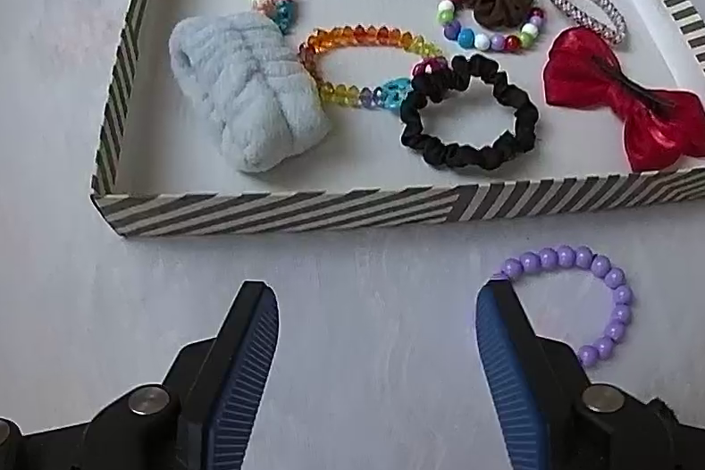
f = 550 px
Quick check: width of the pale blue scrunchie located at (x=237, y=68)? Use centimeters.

Looks like 5.2 centimeters.

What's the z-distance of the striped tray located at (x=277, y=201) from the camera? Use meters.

Estimated at 0.205 meters.

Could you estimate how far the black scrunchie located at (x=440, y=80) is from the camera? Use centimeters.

26.8 centimeters, roughly.

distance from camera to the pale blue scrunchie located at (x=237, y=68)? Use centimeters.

23.2 centimeters or so.

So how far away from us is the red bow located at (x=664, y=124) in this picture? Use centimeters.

It's about 27.1 centimeters away.

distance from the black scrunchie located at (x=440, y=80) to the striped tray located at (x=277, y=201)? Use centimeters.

The distance is about 10.8 centimeters.

